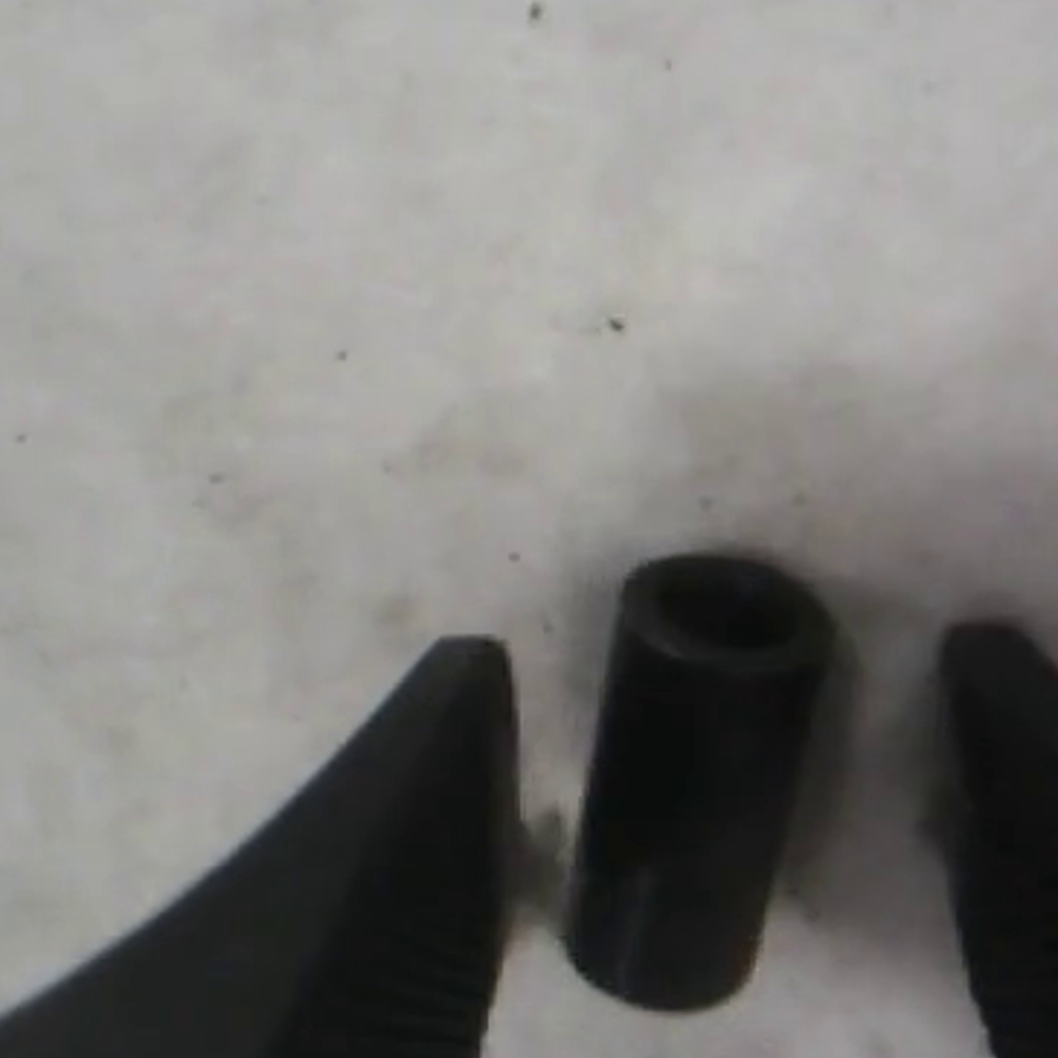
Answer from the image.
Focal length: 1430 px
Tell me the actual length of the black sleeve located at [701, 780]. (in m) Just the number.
0.04
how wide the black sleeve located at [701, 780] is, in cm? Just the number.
2
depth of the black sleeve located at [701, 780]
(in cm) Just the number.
12
